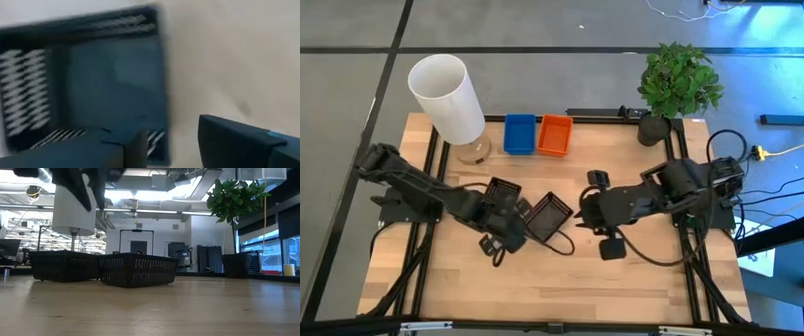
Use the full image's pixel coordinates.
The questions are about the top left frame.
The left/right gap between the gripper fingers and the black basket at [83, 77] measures 0.08 m to the left.
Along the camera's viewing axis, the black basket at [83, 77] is 0.28 m out.
